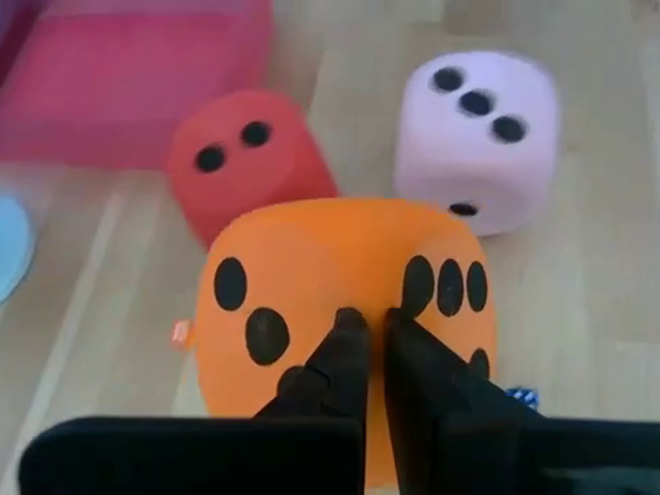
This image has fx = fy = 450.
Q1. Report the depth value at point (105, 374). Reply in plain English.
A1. From where the picture was taken, point (105, 374) is about 11 inches away.

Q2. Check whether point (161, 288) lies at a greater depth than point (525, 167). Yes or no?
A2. Yes.

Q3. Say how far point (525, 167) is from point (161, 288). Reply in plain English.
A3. In the real scene, point (525, 167) and point (161, 288) are separated by 9 inches, point to point.

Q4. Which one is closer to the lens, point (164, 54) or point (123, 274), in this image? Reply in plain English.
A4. In the depth comparison of point (164, 54) and point (123, 274), the closer one is point (123, 274).

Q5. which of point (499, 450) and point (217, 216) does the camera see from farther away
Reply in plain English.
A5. When point (499, 450) and point (217, 216) are compared by camera distance, the farther is point (217, 216).

